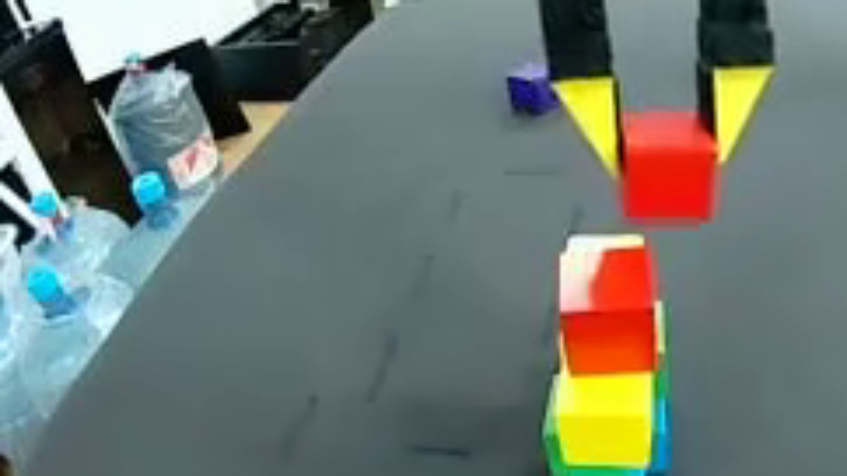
Vertical direction of the red cube at (x=666, y=145) from the yellow cube at (x=603, y=414) in the frame: up
Left/right direction to push the red cube at (x=666, y=145) to the small purple cube at (x=526, y=85): left.
Compared with the red cube at (x=666, y=145), the small purple cube at (x=526, y=85) is, in distance from the camera, farther.
Vertical direction in the photo, the small purple cube at (x=526, y=85) to the yellow cube at (x=603, y=414): down.
